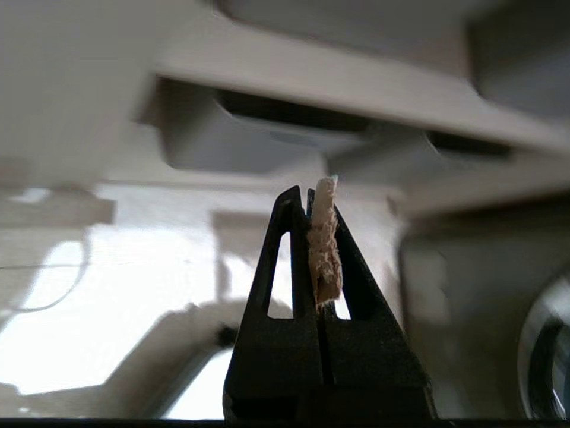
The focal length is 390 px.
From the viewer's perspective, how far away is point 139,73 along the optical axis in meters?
0.30

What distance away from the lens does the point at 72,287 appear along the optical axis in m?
0.66

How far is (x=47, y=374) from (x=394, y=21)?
28.74 inches

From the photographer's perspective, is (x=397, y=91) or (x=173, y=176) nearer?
(x=397, y=91)

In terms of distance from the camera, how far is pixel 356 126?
60.7 cm

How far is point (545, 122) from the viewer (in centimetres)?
66.0

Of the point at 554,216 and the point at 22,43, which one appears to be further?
the point at 554,216

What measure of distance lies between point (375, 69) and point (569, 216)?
521 mm

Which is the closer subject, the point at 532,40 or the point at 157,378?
the point at 532,40

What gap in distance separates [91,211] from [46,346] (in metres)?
0.24

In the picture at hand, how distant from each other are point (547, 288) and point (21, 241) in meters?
0.95

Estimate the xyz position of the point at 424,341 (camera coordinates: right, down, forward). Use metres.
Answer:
(0.349, 0.320, 0.975)

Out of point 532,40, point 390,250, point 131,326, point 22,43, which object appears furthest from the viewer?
point 390,250

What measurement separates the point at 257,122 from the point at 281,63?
0.12 meters

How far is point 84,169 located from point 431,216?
2.715 feet

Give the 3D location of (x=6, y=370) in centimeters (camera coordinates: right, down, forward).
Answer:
(-45.3, 25.4, 60.0)

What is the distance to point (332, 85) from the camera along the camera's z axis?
428 millimetres

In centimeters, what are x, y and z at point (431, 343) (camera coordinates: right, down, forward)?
(36.0, 32.1, 96.1)

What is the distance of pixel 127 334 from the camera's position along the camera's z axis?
701 millimetres

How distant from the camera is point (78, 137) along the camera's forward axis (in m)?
0.42

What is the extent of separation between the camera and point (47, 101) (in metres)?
0.33

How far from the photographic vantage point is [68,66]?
281 millimetres

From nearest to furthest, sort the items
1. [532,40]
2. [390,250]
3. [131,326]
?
1. [532,40]
2. [131,326]
3. [390,250]
